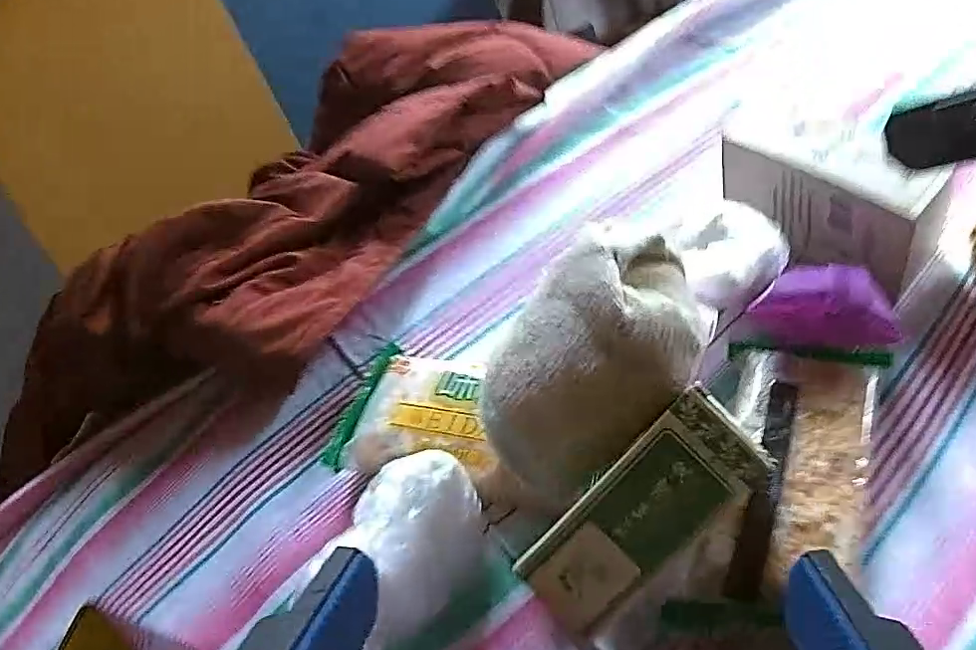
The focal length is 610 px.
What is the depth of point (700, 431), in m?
0.155
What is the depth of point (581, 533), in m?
0.159
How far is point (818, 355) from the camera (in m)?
0.206
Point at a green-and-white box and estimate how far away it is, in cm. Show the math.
Position in the image: (694, 461)
Opposite edges: (545, 602), (737, 425)
Size in the image = √((737 - 545)² + (602 - 425)²) = 261 px
Real size ≈ 7.0 cm
Depth = focal length × real size / size in the image = 610 × 7.0 / 261 = 16.4 cm
